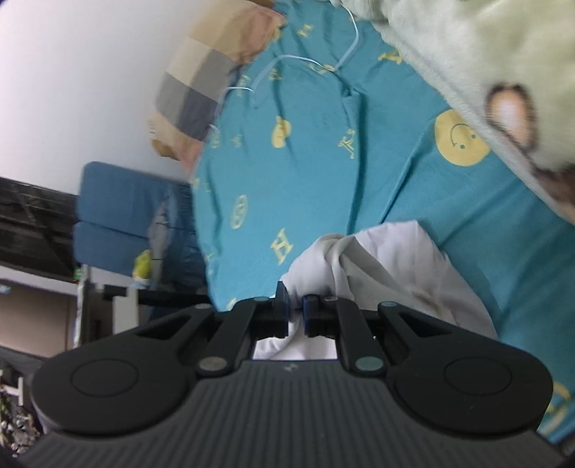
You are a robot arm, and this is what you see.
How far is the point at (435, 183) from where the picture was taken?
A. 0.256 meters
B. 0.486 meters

A

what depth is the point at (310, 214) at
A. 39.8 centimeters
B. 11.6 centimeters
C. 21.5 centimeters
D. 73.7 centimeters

A

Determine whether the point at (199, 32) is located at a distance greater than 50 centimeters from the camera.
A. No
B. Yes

B

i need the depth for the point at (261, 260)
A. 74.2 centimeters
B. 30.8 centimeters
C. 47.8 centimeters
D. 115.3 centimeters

C

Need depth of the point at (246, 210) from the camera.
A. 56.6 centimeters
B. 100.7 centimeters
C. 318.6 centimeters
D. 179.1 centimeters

A

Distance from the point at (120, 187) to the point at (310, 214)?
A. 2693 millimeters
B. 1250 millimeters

B

